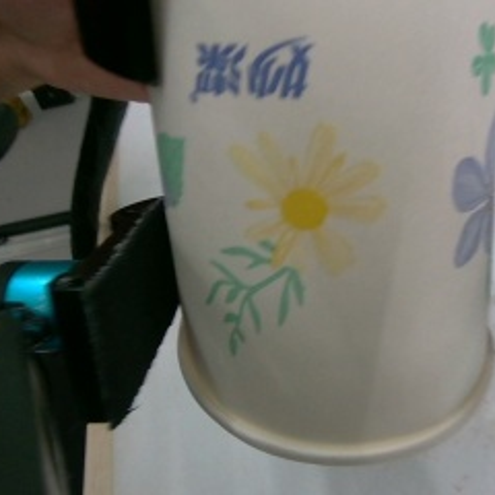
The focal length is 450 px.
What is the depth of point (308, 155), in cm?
7.1
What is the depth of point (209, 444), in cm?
17.8
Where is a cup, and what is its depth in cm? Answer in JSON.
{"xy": [326, 133], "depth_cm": 6.9}
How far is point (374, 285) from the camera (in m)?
0.08
